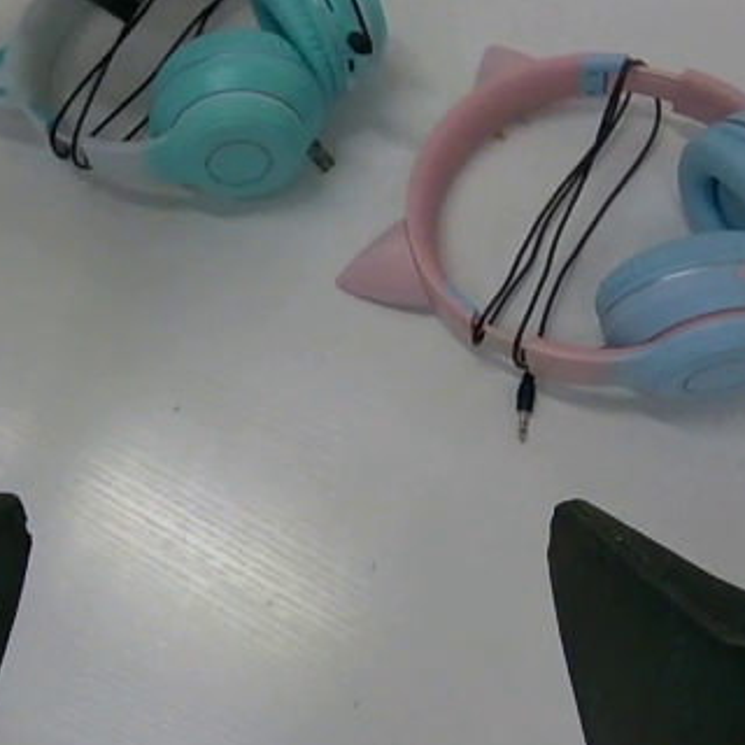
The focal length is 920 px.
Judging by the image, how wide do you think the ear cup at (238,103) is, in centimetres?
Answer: 8.3 centimetres
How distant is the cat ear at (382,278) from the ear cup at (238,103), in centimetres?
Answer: 10.9 centimetres
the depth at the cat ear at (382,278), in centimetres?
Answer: 45.9 centimetres
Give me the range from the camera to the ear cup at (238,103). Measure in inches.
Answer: 16.8 inches
